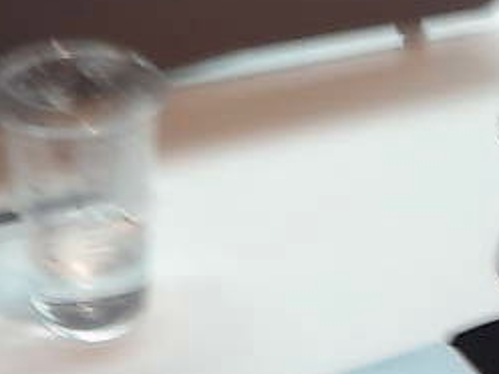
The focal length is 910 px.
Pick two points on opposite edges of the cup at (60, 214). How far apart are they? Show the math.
Real size ≈ 16.4 cm
Endpoints: (50, 329), (77, 41)
Size in the image = √((77 - 50)² + (329 - 41)²) = 289 px
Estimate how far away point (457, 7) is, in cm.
85.3
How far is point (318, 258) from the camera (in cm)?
58.4
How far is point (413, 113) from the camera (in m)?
0.75
